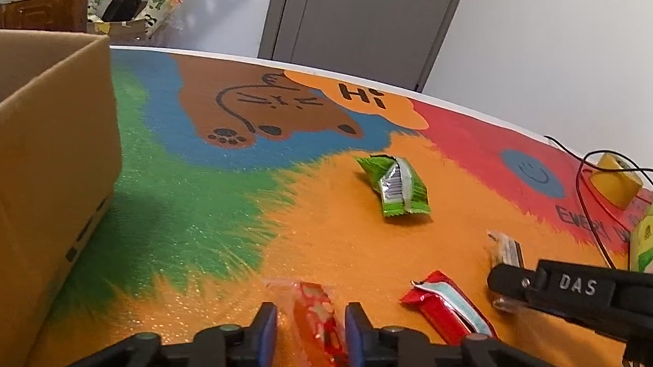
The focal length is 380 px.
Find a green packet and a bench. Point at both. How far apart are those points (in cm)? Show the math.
Green packet: at (396, 185), depth ≈ 24.7 cm
Bench: at (224, 207), depth ≈ 22.5 cm
Difference in the image plane ≈ 10.9 cm
Depth difference = 24.7 - 22.5 = 2.2 cm
Total distance = sqrt(difference in the image plane^2 + depth difference^2) = sqrt(10.9^2 + 2.2^2) = 11.1 cm
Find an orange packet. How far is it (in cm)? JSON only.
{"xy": [319, 330], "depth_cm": 14.3}
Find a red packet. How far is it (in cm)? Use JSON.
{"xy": [448, 307], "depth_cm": 18.8}
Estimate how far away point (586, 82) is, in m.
0.85
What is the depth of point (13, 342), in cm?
10.5
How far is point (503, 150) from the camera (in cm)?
41.2
